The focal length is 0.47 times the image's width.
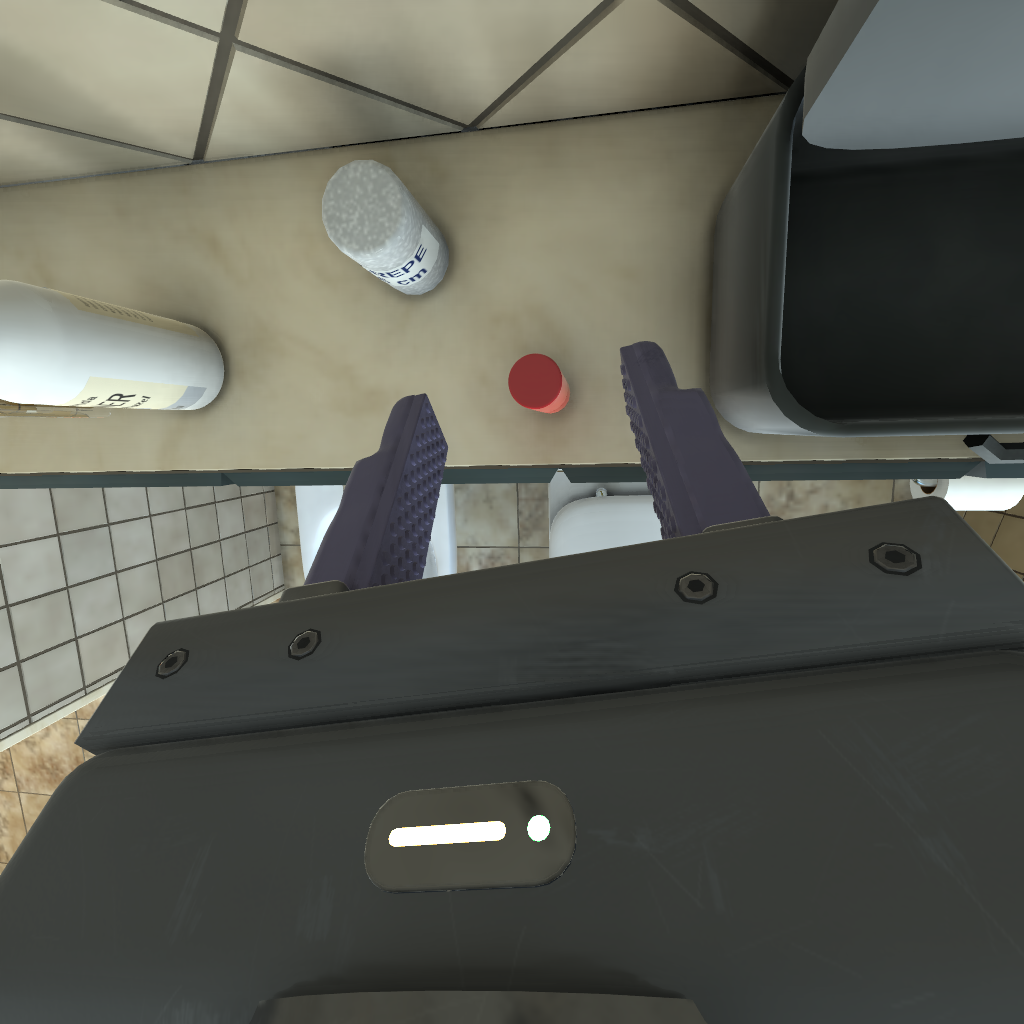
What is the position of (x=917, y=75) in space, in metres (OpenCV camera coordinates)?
(0.094, -0.101, 0.119)

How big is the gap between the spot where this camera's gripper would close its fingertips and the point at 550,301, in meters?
0.124

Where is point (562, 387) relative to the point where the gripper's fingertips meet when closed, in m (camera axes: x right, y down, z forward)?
(0.014, -0.014, 0.044)

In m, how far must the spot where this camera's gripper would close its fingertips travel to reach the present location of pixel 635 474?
0.126

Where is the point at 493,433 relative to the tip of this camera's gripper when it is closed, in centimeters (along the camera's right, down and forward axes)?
(-1.4, -0.8, 11.6)

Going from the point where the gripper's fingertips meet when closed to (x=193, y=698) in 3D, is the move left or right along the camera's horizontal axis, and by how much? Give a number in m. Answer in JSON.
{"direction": "left", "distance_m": 0.046}

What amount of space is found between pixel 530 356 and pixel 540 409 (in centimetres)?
2.1

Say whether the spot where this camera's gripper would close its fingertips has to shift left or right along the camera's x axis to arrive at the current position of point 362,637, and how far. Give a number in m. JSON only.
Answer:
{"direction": "left", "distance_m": 0.024}

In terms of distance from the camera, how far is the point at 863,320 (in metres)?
0.227

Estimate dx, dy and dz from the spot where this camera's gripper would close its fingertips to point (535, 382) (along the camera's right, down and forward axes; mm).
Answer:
(4, -15, 39)

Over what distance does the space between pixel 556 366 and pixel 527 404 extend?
1.7cm

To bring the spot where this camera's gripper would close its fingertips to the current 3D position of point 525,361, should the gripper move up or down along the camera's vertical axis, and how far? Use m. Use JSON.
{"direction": "up", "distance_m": 0.023}

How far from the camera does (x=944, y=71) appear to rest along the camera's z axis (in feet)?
0.386

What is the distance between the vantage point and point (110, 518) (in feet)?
3.463

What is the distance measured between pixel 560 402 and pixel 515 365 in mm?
36

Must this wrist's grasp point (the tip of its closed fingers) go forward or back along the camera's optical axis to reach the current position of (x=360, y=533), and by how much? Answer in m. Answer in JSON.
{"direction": "back", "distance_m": 0.045}

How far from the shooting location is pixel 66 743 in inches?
74.88

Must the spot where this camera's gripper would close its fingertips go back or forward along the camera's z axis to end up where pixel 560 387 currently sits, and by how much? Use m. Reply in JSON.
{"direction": "forward", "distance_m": 0.038}

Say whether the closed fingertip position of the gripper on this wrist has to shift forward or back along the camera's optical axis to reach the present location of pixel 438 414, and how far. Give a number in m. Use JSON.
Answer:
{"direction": "forward", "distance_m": 0.119}

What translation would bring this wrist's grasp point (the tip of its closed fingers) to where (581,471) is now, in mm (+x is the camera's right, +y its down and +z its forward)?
(31, 12, 114)
